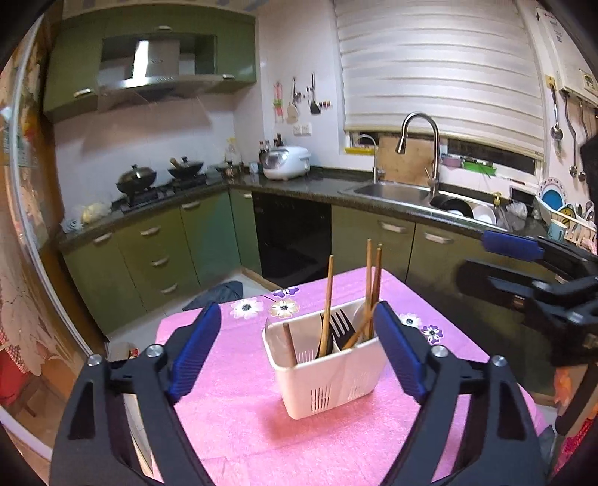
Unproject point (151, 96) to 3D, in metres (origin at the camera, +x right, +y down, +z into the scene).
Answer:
(-1.092, -1.117, 1.199)

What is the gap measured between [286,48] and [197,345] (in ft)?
6.960

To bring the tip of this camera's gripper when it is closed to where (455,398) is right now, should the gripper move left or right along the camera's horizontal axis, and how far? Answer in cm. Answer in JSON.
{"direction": "right", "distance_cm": 4.8}

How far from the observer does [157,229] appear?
1269 mm

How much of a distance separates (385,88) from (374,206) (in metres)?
0.934

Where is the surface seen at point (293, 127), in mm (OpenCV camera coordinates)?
(-24, -948, 1680)

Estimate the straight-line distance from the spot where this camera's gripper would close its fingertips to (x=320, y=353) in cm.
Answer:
13.4

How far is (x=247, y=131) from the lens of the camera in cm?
192.1

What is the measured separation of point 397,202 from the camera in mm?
870

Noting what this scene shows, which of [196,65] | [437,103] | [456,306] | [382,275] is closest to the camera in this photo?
[382,275]

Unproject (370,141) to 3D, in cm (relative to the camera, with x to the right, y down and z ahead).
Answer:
(49.8, -70.5, 139.0)

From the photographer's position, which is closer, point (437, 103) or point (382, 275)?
point (382, 275)

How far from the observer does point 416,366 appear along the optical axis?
0.066m

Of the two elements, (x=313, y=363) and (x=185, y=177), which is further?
(x=185, y=177)

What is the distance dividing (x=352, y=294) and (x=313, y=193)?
0.678 metres

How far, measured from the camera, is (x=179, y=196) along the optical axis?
52.49 inches

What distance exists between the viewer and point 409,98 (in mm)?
1089

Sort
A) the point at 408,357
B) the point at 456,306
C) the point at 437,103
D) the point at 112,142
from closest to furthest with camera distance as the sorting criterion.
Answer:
the point at 408,357 < the point at 456,306 < the point at 437,103 < the point at 112,142

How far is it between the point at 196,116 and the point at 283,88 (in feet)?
2.679

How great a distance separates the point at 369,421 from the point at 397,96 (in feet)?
5.163

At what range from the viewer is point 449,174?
1.063m

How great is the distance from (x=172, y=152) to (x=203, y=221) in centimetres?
76.2

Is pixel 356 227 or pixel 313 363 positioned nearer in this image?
pixel 313 363

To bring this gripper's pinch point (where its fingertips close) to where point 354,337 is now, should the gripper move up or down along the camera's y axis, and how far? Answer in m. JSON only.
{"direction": "down", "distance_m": 0.053}

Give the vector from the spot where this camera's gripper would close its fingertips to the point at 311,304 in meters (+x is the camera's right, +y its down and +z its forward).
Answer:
(0.033, 0.094, 0.364)

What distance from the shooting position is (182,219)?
139.2cm

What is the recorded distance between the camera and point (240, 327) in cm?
43.8
